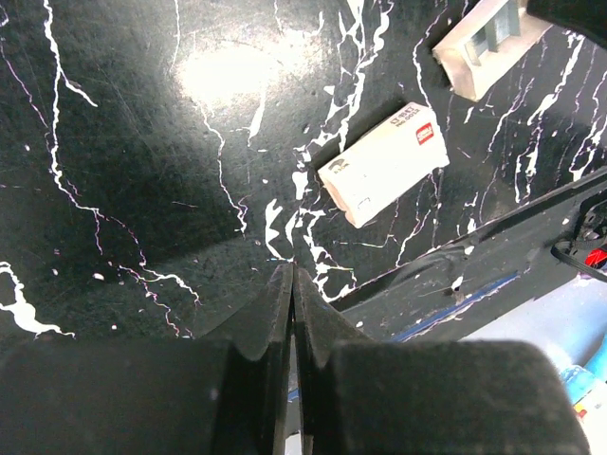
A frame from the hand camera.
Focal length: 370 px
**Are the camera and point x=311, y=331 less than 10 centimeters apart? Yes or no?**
Yes.

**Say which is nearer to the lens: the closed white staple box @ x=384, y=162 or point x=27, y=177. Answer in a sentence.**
Between the closed white staple box @ x=384, y=162 and point x=27, y=177, the one that comes first in depth is point x=27, y=177.

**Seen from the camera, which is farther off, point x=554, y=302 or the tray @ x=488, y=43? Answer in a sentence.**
Of point x=554, y=302 and the tray @ x=488, y=43, the more distant from the viewpoint is point x=554, y=302.

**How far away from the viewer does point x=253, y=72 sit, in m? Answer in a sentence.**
Relative to the camera, point x=253, y=72 sits at a depth of 0.134 meters.

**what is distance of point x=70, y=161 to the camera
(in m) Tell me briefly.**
Looking through the camera, point x=70, y=161 is about 0.123 meters away.

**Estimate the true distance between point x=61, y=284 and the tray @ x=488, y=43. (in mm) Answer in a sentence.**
The real-world distance between point x=61, y=284 and the tray @ x=488, y=43 is approximately 204 millimeters.

